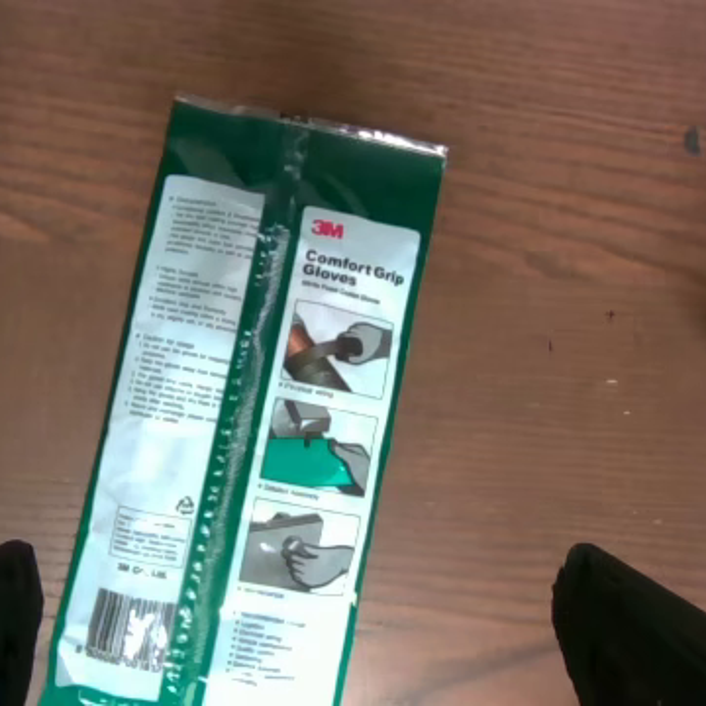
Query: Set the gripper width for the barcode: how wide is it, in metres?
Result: 0.04 metres
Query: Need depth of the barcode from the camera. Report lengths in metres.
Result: 0.28 metres
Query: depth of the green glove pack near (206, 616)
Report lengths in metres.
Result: 0.28 metres
